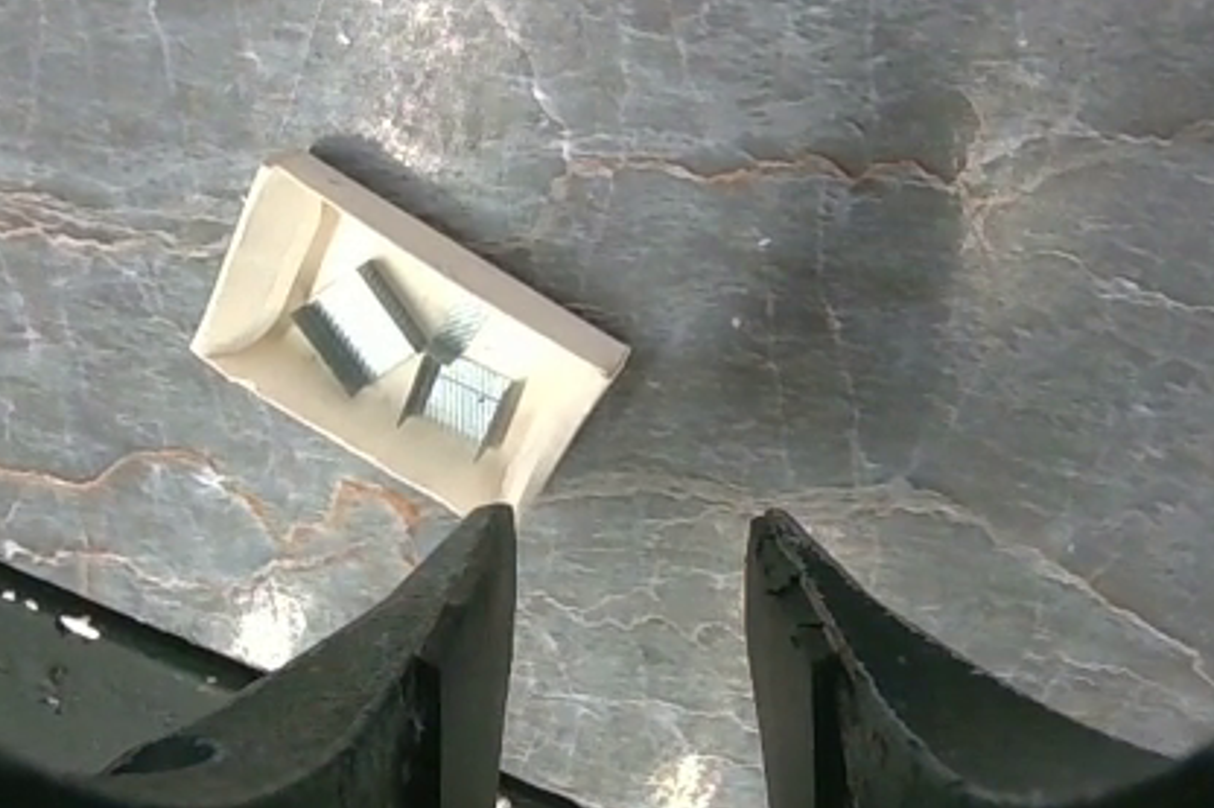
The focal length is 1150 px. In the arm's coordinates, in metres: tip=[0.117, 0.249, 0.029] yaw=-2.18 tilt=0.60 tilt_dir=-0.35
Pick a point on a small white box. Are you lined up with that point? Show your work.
Small white box: pixel (313, 226)
Spot straight below the gripper: (650, 481)
Gap right in the image ≈ -0.045 m
Gap up in the image ≈ 0.038 m
Image right, in the arm's axes = (cos(yaw), sin(yaw)) = (cos(-2.18), sin(-2.18)) = (-0.572, -0.820)
Image up, in the arm's axes = (-sin(yaw), cos(yaw)) = (0.820, -0.572)
Move = gap right × image right + gap up × image up = -0.045 × (-0.572, -0.820) + 0.038 × (0.820, -0.572) = (0.057, 0.015) m
New position = tip + move = (0.117, 0.249) + (0.057, 0.015) = (0.174, 0.264) m
Distance to move = √(0.057² + 0.015²) = 0.059 m
Lined up (within 0.02 m)? 0.059 ≥ 0.02, so no
